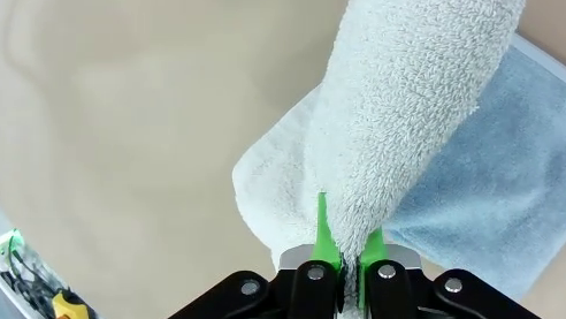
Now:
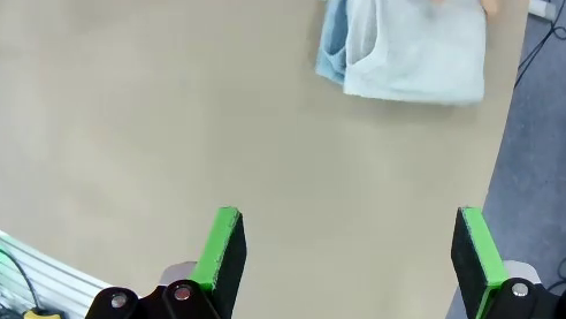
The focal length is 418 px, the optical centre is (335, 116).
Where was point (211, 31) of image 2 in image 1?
[210, 105]
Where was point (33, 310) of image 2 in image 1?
[64, 293]
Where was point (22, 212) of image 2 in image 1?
[37, 229]
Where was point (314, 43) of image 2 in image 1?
hidden
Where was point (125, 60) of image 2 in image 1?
[119, 114]
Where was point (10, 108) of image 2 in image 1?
[24, 127]
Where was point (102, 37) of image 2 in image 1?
[97, 78]
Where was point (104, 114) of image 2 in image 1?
[100, 168]
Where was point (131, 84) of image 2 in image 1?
[124, 145]
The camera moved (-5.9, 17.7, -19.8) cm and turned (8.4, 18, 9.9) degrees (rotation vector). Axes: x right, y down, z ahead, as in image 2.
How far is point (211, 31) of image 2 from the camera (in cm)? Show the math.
In image 1: (210, 105)
Lens distortion: too large to triangulate
Depth by eye ≈ 51.1 cm
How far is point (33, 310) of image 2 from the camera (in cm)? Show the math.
In image 1: (64, 293)
Lens distortion: too large to triangulate
Depth by eye ≈ 64.0 cm
